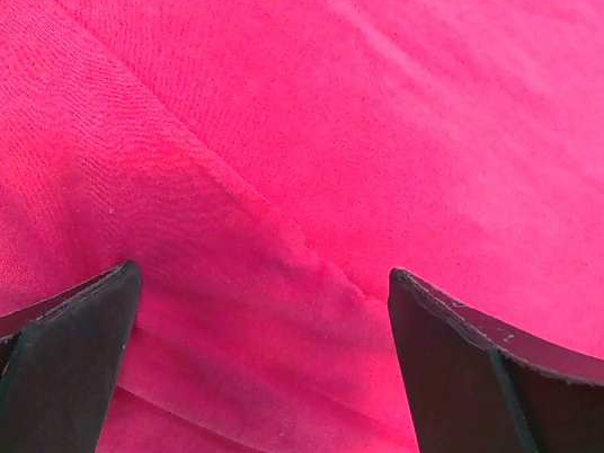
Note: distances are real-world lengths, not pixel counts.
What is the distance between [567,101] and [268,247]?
184 millimetres

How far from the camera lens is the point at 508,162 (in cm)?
22.2

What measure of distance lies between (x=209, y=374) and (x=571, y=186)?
0.21m

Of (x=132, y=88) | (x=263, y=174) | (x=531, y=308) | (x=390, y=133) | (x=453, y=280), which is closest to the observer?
(x=132, y=88)

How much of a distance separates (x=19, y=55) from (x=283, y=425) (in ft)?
0.52

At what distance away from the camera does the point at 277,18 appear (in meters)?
0.17

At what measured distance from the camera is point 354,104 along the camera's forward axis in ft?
0.60

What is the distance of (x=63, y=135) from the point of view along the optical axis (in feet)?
0.43

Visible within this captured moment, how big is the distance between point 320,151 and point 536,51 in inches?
5.32

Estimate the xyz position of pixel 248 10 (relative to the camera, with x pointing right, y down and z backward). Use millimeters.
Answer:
(-20, -80, -161)

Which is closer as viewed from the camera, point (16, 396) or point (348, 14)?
point (16, 396)

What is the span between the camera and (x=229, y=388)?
16.3cm

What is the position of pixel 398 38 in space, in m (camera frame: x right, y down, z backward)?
(0.042, -0.081, -0.192)

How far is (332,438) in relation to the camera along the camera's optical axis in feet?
0.61

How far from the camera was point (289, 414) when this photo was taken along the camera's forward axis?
174 mm

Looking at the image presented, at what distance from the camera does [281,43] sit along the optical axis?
0.17 m

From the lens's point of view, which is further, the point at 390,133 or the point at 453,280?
the point at 453,280
